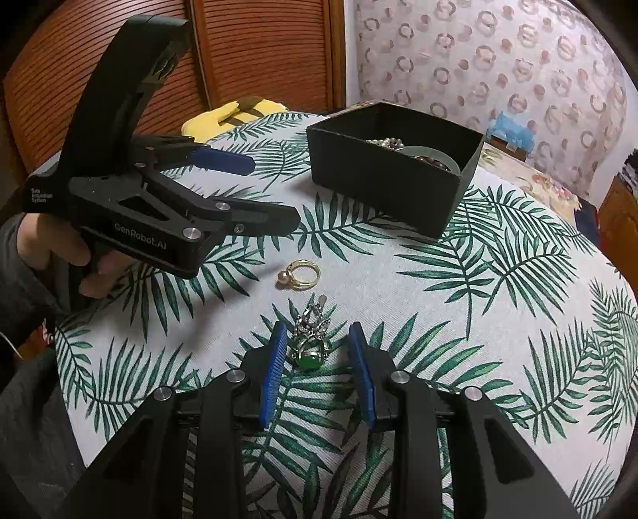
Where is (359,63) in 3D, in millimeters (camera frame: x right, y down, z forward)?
(367, -1817, 1585)

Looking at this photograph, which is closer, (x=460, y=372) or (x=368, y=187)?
(x=460, y=372)

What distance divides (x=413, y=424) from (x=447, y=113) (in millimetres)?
2159

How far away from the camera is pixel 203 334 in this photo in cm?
13.4

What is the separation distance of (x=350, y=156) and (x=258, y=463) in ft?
0.666

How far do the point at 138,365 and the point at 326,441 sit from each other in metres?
0.125

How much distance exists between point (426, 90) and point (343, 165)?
2.026m

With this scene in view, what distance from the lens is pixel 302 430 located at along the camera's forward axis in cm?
10.0

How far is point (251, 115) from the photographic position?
1.942 ft

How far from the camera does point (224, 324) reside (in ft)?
0.452

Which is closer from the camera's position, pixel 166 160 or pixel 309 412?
pixel 309 412

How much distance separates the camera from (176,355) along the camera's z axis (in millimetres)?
126

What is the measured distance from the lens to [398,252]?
0.163 m

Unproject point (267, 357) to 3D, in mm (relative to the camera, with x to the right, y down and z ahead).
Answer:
(-19, 33, 89)

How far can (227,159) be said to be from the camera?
7.10 inches

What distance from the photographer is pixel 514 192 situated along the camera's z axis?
20.2 centimetres

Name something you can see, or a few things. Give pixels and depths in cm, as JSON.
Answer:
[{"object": "pearl", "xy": [301, 274], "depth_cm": 15.7}, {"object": "green stone", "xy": [310, 351], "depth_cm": 12.1}]

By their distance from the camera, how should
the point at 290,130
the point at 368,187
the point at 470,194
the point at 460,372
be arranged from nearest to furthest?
the point at 460,372 < the point at 368,187 < the point at 470,194 < the point at 290,130
